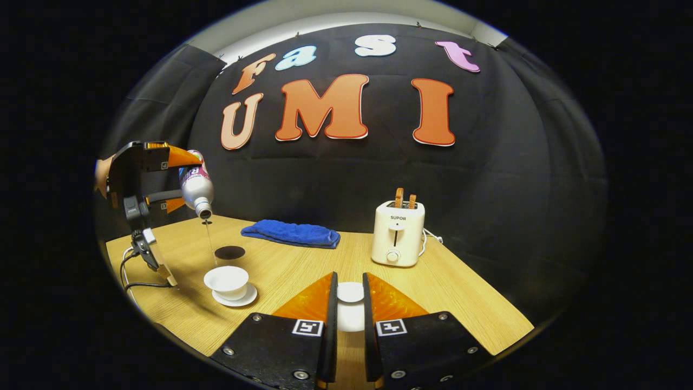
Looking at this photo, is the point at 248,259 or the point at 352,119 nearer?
the point at 248,259

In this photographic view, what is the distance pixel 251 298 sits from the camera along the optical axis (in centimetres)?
21.4

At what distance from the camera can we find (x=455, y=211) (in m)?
0.530

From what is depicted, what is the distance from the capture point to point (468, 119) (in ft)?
1.409

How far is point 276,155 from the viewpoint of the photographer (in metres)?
0.658

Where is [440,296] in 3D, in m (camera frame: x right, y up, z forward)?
(0.178, -0.212, 0.252)

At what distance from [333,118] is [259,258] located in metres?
0.578

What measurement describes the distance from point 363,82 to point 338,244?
2.208 ft

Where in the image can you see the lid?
[351,292]

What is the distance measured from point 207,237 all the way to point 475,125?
1.073 metres

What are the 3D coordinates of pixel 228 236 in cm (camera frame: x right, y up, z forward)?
(-46.1, -16.2, 53.7)

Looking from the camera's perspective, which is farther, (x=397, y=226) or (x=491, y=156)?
(x=491, y=156)

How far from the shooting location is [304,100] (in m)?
0.582

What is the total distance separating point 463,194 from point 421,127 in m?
0.296

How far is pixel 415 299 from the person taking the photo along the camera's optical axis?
25.6 cm

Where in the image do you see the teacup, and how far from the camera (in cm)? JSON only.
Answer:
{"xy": [226, 280], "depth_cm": 20.7}

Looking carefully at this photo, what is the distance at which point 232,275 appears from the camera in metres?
0.223

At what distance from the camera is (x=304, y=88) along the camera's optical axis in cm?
57.2

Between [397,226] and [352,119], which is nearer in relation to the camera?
[397,226]
